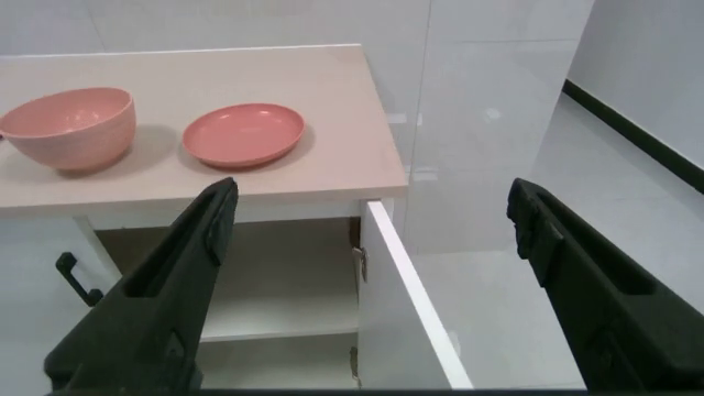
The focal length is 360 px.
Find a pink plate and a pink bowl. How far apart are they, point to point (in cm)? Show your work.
Pink plate: at (243, 135), depth ≈ 53.6 cm
Pink bowl: at (59, 138), depth ≈ 40.5 cm
Difference in the image plane ≈ 17.2 cm
Depth difference = 53.6 - 40.5 = 13.1 cm
Straight-line distance = √(difference in the image plane² + depth difference²) = √(17.2² + 13.1²) = 21.6 cm
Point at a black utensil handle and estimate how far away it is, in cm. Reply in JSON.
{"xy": [86, 297], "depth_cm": 52.5}
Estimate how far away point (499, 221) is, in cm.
133.9
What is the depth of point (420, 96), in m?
1.002
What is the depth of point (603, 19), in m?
1.808
